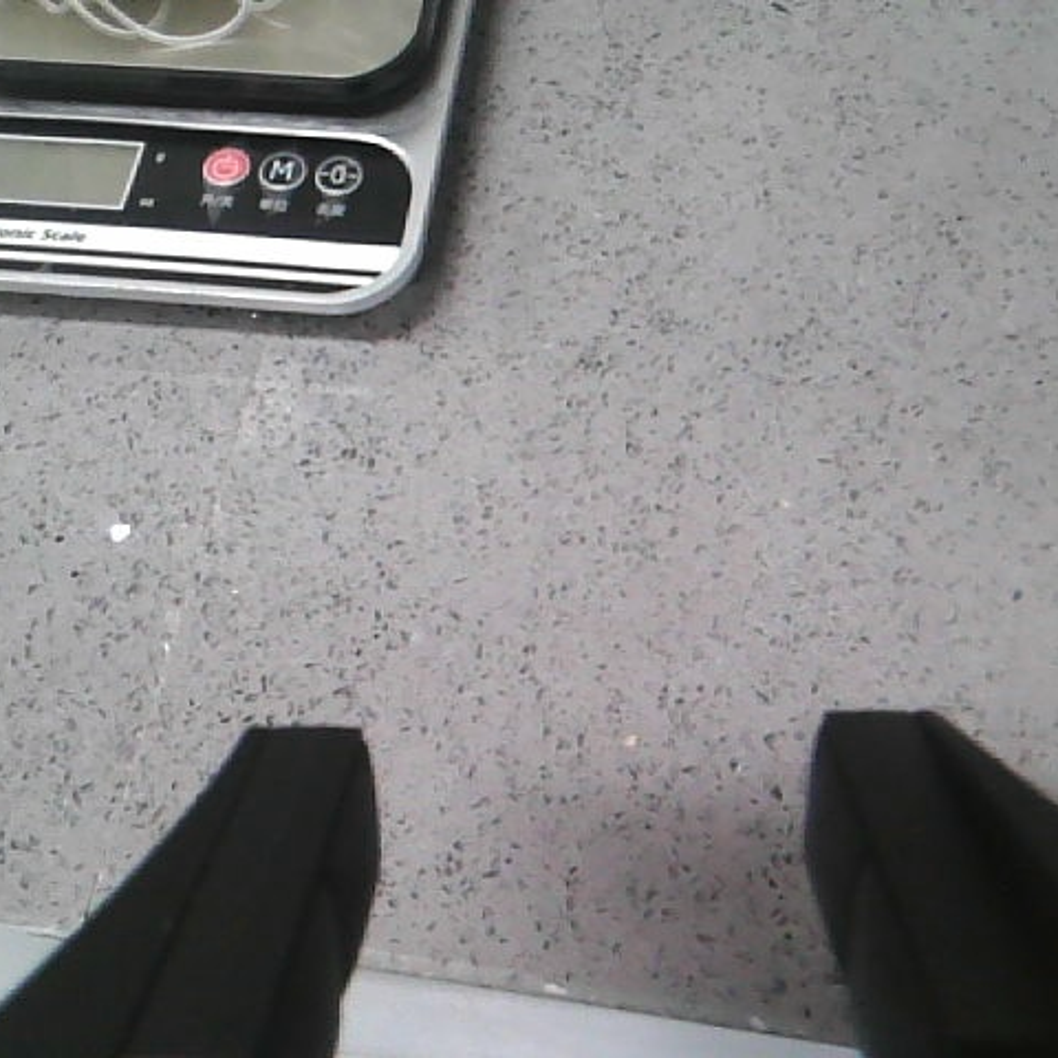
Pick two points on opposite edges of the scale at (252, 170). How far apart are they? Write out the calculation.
True size ≈ 6.7 cm
Edges: (170, 47), (170, 300)
Size in pixels = 300 - 47 = 253 px
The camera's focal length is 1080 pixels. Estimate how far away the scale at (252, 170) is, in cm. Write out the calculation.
Depth = focal length * true size / size in pixels = 1080 * 6.7 / 253 = 28.6 cm
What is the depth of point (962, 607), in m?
0.246
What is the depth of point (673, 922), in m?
0.220
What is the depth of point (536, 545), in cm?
25.6
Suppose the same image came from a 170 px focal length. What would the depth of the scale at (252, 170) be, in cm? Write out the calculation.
Depth = focal length * true size / size in pixels = 170 * 6.7 / 253 = 4.5 cm
